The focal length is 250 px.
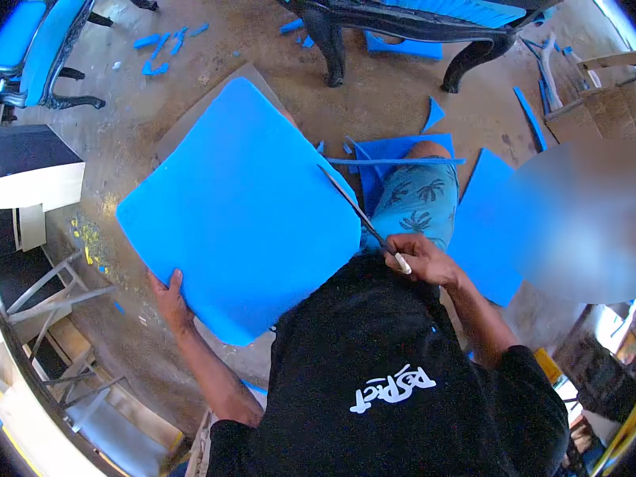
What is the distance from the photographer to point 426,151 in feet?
1.86

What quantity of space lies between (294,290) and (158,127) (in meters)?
0.76

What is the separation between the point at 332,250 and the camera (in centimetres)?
37.5

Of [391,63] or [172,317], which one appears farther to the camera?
[391,63]

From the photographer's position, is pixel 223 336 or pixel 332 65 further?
pixel 332 65

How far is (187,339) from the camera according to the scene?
0.38 metres

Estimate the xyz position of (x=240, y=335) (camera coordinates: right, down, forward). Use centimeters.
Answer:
(-14.7, 18.7, 42.6)

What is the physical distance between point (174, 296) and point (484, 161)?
0.89 metres

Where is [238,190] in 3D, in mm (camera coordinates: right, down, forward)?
(-132, -79, 388)

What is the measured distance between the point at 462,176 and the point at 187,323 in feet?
2.60

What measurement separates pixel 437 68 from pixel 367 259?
63.4cm

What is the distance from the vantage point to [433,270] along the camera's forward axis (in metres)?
0.32

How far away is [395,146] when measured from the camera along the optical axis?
0.61m

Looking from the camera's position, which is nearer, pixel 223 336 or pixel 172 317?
pixel 172 317

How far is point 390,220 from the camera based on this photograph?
1.461 feet

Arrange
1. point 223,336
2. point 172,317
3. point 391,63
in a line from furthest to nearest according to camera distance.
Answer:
point 391,63 → point 223,336 → point 172,317

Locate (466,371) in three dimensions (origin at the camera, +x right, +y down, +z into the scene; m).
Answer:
(0.262, 0.236, 0.327)

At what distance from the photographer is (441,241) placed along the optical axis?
449mm

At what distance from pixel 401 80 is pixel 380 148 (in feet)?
0.77

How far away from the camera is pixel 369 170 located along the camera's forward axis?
24.88 inches

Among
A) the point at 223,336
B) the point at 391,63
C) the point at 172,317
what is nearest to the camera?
the point at 172,317

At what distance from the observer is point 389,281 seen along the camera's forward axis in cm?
37.8

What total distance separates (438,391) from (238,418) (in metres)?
0.36
